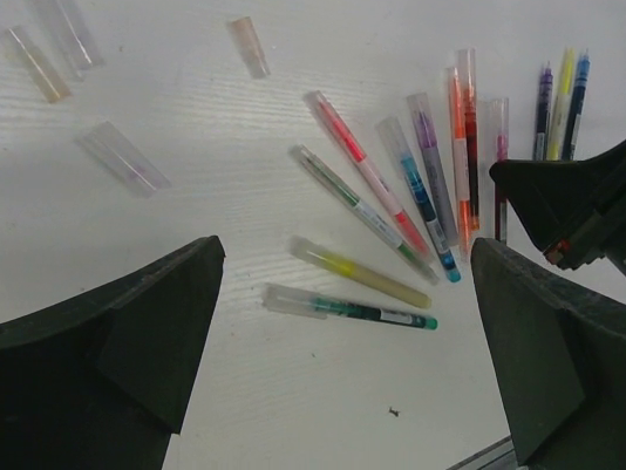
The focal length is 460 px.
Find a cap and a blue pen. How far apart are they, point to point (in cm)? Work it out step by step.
Cap: pixel (242, 31), depth ≈ 25.3 cm
Blue pen: pixel (390, 130), depth ≈ 31.7 cm
Difference in the image plane ≈ 9.8 cm
Depth difference = 31.7 - 25.3 = 6.4 cm
Distance = sqrt(difference in the image plane^2 + depth difference^2) = sqrt(9.8^2 + 6.4^2) = 11.7 cm
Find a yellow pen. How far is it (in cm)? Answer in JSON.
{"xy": [305, 250], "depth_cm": 28.7}
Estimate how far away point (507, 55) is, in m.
0.377
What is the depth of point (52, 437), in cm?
7.0
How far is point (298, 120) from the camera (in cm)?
27.7
